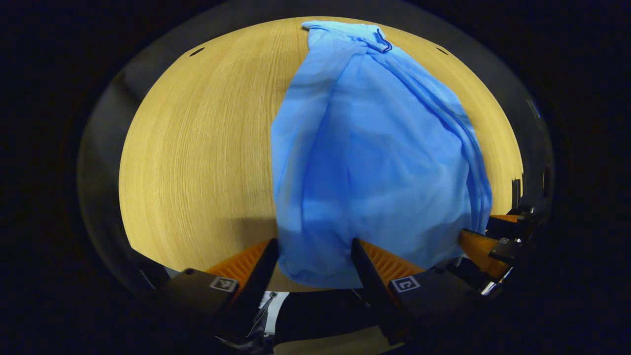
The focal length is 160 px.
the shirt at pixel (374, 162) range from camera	14.6 cm
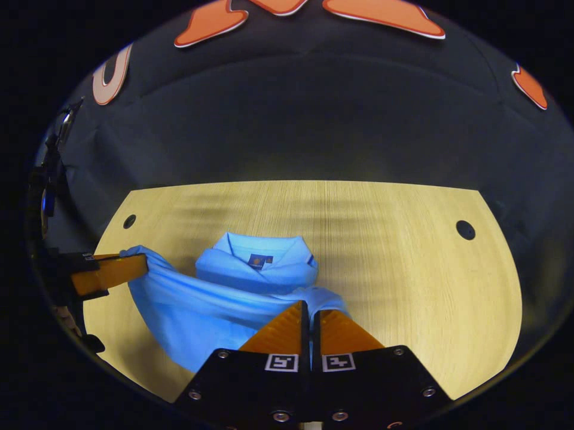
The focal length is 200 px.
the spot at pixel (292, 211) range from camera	37.1 cm
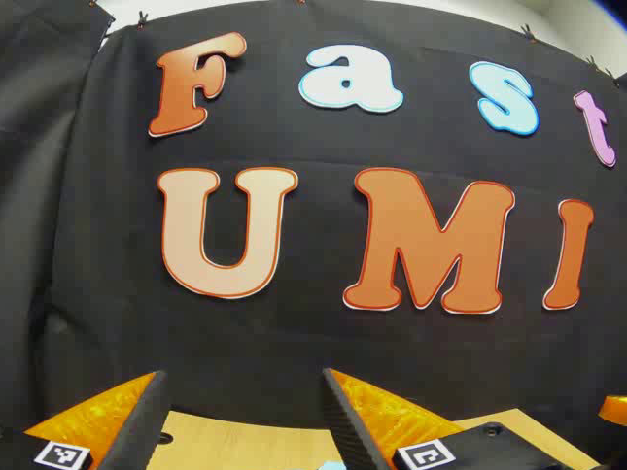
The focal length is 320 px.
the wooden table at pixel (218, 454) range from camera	48.5 cm
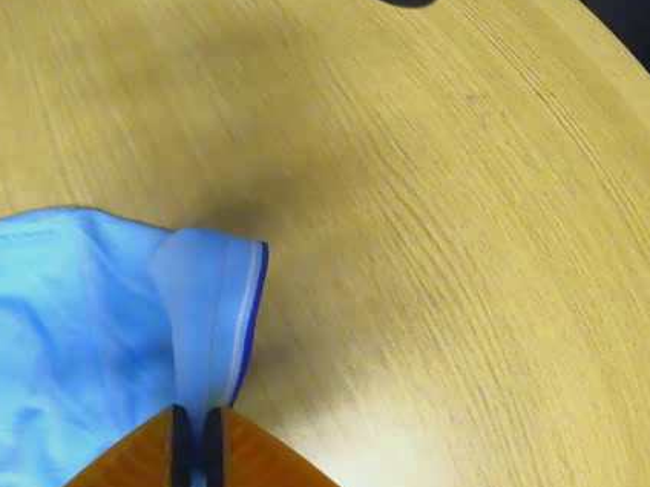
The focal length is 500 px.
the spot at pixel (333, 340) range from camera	20.4 cm
